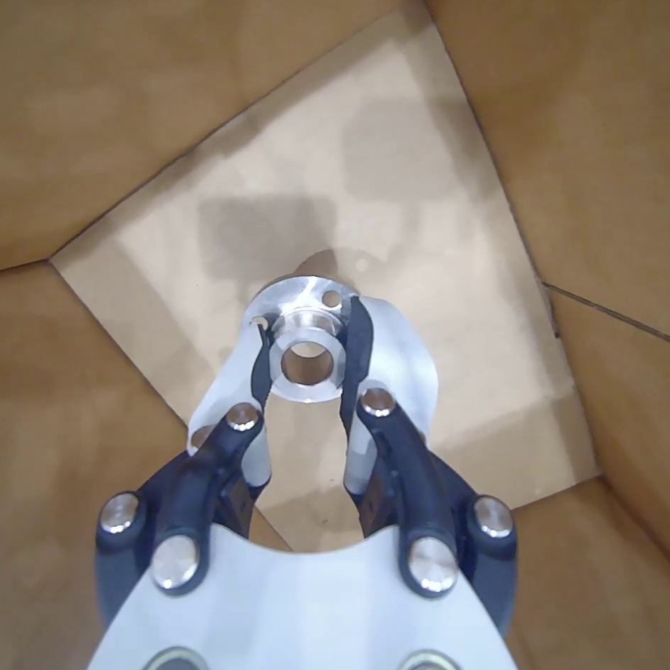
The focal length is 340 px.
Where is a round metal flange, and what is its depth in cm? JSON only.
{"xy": [305, 312], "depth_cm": 12.7}
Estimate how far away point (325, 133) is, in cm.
14.7
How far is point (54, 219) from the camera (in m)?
0.14
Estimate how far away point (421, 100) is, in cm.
13.9
